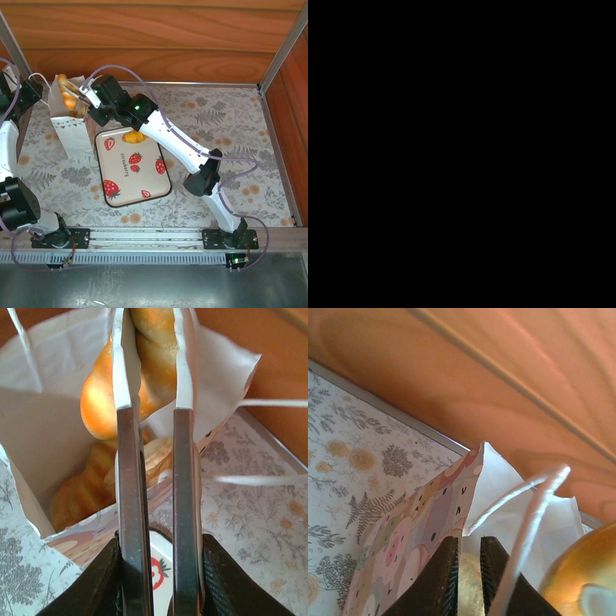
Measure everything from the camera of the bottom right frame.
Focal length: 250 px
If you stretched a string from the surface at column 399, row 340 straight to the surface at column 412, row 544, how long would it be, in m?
I get 0.341 m.
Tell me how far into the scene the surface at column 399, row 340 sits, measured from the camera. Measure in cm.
It's about 40.3 cm away.
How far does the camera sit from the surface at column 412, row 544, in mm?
It's 193 mm away.
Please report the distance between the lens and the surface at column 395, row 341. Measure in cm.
Estimated at 40.5 cm.
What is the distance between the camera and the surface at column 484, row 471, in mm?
About 169 mm from the camera.
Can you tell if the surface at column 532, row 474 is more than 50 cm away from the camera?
yes
